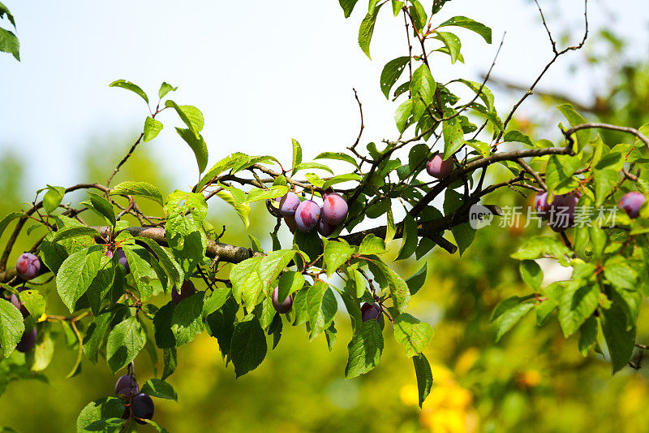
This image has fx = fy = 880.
the purple plum located at 563,210 span (inches):
1.8
the purple plum located at 563,210 width estimate (inches):
1.1
the cluster of plums located at 311,212 length (inches):
3.6
d(the cluster of plums located at 311,212, the purple plum located at 563,210) (inches):
11.0
which nearer the cluster of plums located at 311,212 or the green leaf located at 617,336:
green leaf
